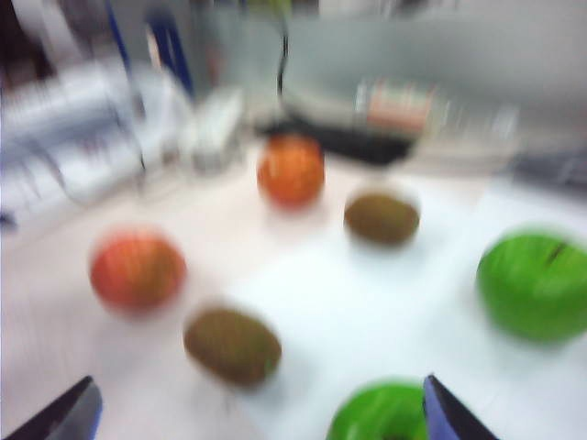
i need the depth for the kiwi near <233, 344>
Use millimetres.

About 269mm from the camera.

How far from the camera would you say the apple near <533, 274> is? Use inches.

That's 10.6in.

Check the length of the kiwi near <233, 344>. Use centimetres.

It comes to about 6.7cm.

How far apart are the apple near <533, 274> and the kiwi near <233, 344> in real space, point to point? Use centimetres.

My estimate is 19.8cm.

